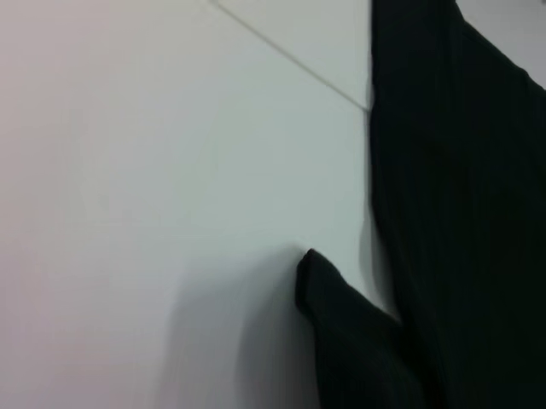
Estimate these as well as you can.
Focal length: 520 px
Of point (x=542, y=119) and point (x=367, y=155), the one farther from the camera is point (x=542, y=119).
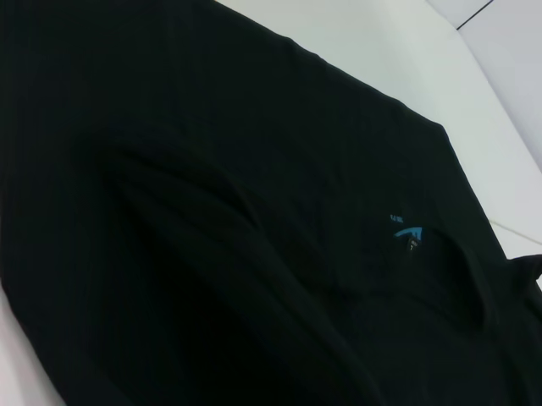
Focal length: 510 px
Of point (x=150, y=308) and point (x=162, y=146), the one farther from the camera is point (x=162, y=146).
